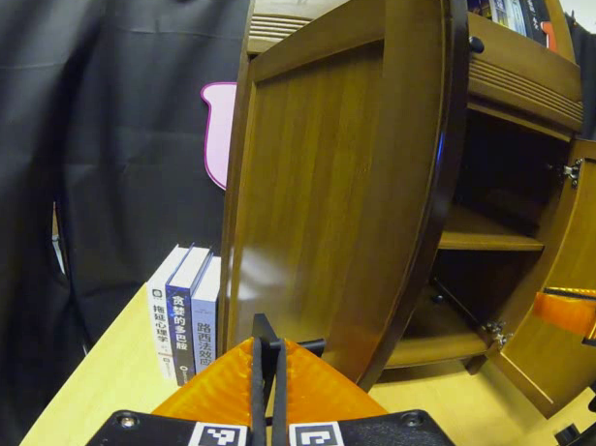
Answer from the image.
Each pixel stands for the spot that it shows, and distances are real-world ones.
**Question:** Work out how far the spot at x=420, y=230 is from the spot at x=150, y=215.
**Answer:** 722 mm.

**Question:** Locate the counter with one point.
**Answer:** x=106, y=388

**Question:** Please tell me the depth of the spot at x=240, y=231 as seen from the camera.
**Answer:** 342 mm.

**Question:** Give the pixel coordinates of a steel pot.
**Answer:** Not in the image.

